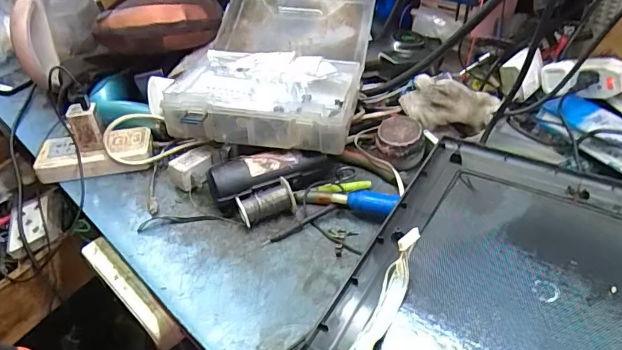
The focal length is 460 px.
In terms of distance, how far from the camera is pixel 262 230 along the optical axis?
55.2 cm

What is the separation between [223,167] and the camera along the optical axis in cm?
57.5

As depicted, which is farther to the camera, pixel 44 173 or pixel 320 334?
pixel 44 173

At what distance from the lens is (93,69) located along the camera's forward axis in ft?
2.41

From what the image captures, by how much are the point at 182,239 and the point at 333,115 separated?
22.9cm

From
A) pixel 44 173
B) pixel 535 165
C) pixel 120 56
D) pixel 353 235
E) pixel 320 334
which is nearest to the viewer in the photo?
pixel 320 334

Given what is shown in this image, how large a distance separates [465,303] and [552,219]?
128mm

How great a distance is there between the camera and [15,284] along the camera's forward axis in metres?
0.65

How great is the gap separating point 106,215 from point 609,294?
551 mm

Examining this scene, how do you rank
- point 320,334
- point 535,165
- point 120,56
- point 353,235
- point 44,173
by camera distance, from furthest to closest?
point 120,56
point 44,173
point 353,235
point 535,165
point 320,334

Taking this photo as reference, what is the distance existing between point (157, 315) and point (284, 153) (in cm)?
23.8

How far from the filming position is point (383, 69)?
2.523 ft

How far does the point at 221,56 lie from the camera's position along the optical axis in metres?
0.67

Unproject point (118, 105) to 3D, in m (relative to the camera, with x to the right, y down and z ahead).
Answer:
(-0.293, -0.106, 0.708)

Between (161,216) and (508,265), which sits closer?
(508,265)

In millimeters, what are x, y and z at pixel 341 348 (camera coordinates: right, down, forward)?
(24, 138, 368)

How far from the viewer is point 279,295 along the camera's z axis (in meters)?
0.48

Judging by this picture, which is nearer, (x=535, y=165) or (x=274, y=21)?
(x=535, y=165)

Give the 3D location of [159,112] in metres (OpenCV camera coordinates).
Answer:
(-0.213, -0.087, 0.651)

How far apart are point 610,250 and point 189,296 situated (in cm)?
40.2

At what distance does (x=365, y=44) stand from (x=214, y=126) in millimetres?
284

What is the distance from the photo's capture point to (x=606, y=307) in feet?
1.22

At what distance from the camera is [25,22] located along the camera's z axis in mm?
721
